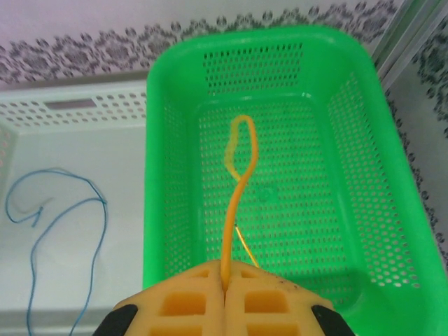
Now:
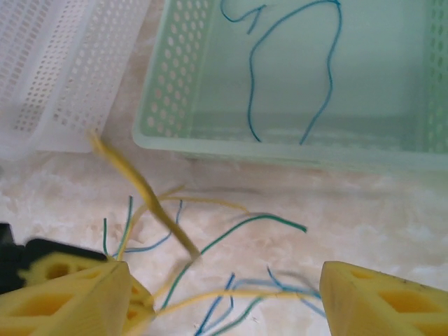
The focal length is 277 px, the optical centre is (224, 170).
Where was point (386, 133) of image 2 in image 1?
hidden
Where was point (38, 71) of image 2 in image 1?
out of view
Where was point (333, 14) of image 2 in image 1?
[99, 211]
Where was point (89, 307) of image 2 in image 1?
on the gripper
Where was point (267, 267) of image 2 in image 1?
out of view
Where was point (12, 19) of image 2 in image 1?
out of view
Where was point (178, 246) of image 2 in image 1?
out of view
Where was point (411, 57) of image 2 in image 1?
hidden
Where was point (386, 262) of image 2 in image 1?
out of view
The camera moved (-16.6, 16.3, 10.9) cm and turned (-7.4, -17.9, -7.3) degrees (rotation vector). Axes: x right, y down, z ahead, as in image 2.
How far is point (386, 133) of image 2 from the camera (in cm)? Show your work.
Same point in image 1: hidden, so can't triangulate
Estimated depth ≈ 25.3 cm
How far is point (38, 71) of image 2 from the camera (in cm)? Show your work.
Same point in image 1: out of view, so can't triangulate
Estimated depth ≈ 43.9 cm
